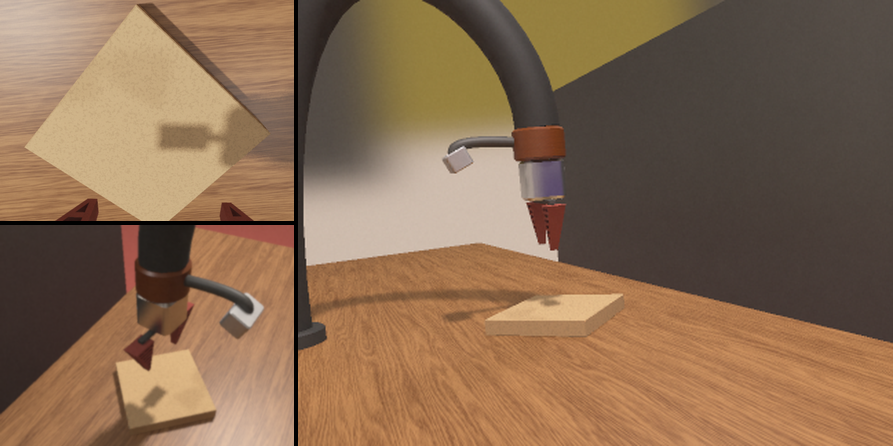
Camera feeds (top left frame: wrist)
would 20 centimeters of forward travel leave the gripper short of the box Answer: No
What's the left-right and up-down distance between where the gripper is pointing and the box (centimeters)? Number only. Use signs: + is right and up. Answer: [-1.1, 1.1]
